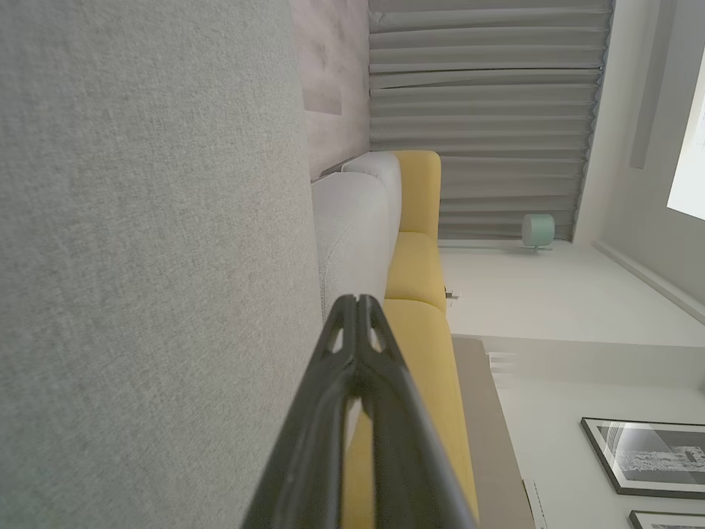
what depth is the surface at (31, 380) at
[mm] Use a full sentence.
Along the camera's viewing axis, the surface at (31, 380) is 105 millimeters out.
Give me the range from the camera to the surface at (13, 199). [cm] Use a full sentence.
In camera coordinates, the surface at (13, 199) has a depth of 10.0 centimeters.
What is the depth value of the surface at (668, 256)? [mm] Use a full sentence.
The surface at (668, 256) appears at a camera distance of 2594 millimeters.
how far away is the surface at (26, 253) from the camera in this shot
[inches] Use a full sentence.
Seen from the camera, the surface at (26, 253) lies at a depth of 4.1 inches.
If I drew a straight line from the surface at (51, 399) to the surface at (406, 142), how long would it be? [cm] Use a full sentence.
In the real scene, the surface at (51, 399) and the surface at (406, 142) are separated by 368.8 centimeters, point to point.
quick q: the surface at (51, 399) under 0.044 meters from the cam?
No
